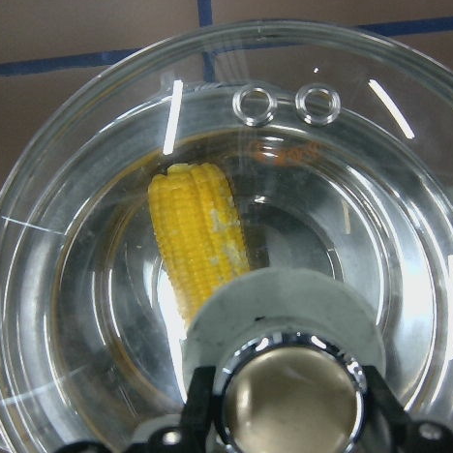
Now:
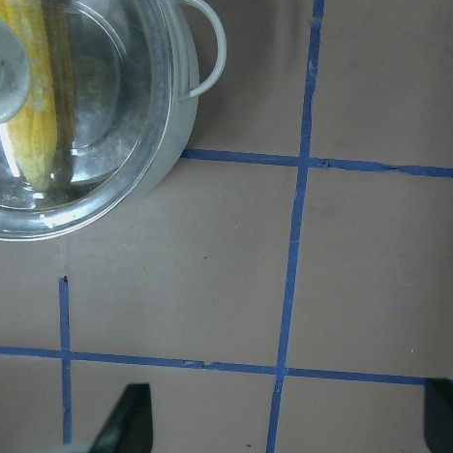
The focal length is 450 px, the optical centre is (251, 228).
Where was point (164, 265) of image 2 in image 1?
out of view
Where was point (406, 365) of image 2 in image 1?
out of view
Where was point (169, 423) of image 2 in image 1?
out of view
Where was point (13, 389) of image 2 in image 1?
out of view
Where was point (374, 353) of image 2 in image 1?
out of view
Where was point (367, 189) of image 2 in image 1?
out of view
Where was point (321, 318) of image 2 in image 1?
out of view
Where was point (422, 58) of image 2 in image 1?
out of view
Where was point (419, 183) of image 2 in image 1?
out of view
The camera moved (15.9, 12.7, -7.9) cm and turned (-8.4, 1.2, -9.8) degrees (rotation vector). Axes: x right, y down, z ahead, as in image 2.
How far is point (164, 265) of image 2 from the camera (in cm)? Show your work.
Same point in image 1: out of view, so can't triangulate
Depth ~ 48.4 cm
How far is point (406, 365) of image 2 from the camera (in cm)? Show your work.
Same point in image 1: out of view, so can't triangulate
Depth ~ 51.0 cm
